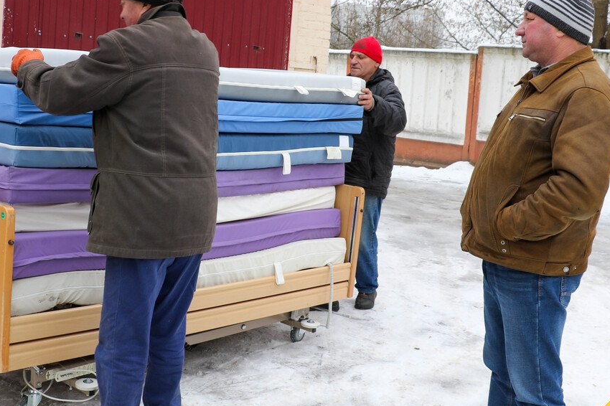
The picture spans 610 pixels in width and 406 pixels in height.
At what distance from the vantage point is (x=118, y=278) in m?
2.94

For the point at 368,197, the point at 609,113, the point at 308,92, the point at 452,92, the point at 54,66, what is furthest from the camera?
the point at 452,92

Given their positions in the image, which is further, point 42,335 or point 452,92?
point 452,92

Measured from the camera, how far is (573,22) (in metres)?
2.84

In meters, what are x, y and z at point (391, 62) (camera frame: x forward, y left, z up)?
(15.58, -1.70, 2.79)

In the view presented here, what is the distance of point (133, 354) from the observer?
117 inches

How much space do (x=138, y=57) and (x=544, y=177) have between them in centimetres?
151

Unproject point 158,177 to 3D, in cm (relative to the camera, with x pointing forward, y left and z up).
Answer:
(289, 54, 9)

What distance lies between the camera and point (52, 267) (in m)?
3.26

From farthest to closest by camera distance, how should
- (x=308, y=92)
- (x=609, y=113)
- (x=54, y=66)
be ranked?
1. (x=308, y=92)
2. (x=54, y=66)
3. (x=609, y=113)

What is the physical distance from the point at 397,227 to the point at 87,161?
566cm

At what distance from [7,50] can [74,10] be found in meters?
3.07

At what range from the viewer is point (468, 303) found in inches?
233

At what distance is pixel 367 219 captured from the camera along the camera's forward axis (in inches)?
211

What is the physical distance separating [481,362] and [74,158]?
8.73 ft

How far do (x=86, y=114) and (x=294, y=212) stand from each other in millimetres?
1505

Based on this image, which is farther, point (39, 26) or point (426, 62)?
point (426, 62)

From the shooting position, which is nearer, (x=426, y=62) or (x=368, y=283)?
(x=368, y=283)

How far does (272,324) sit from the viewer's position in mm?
4888

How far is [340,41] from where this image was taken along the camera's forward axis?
23403mm

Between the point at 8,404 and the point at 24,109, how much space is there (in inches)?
52.6

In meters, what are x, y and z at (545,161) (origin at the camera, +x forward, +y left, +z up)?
(2.82, -0.84, 0.15)

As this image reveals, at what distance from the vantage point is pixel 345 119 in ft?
15.3
